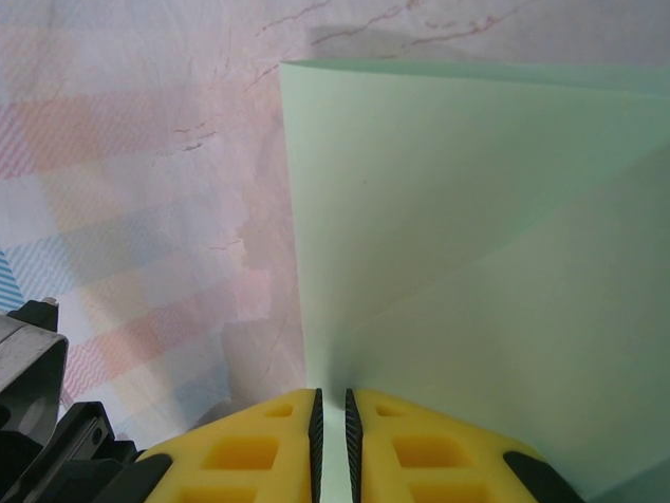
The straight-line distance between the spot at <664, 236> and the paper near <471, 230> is two centimetres.
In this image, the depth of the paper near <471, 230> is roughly six centimetres.
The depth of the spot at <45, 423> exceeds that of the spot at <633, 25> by eight centimetres.
